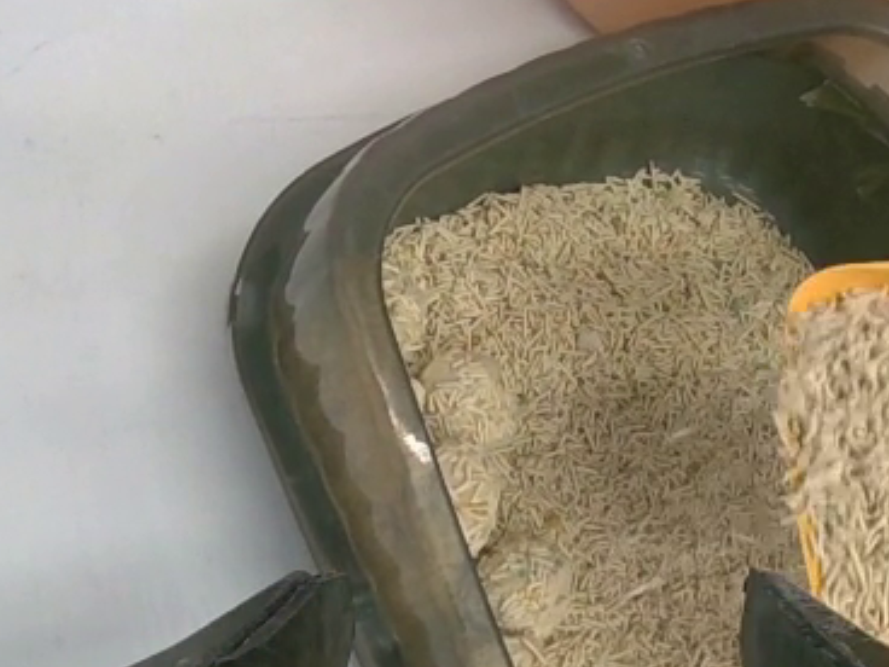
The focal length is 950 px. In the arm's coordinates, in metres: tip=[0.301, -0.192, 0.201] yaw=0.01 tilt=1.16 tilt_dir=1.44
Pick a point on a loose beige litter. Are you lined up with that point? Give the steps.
Loose beige litter: pixel (612, 443)
Where the gripper would land if it went straight down: (416, 645)
Gap right in the image ≈ 0.078 m
Gap up in the image ≈ 0.078 m
Image right, in the arm's axes = (cos(yaw), sin(yaw)) = (cos(0.01), sin(0.01)) = (1.000, 0.010)
Image up, in the arm's axes = (-sin(yaw), cos(yaw)) = (-0.010, 1.000)
Move = gap right · image right + gap up · image up = 0.078 · (1.000, 0.010) + 0.078 · (-0.010, 1.000) = (0.077, 0.079) m
New position = tip + move = (0.301, -0.192) + (0.077, 0.079) = (0.378, -0.113) m
Length of the move = √(0.077² + 0.079²) = 0.110 m
Lined up (within 0.02 m)? 0.110 ≥ 0.02, so no
